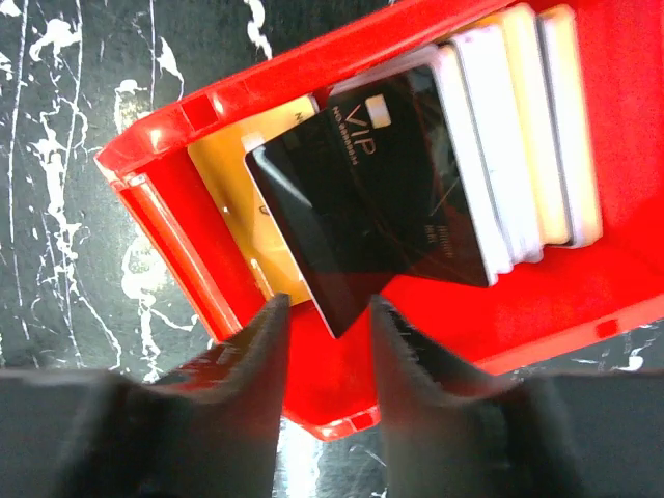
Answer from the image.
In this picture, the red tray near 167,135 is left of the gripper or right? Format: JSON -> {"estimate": "left"}
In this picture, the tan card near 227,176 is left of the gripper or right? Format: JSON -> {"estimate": "left"}
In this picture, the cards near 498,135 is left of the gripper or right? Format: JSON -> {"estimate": "right"}
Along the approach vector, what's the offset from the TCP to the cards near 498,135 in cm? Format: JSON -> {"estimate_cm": 3.8}
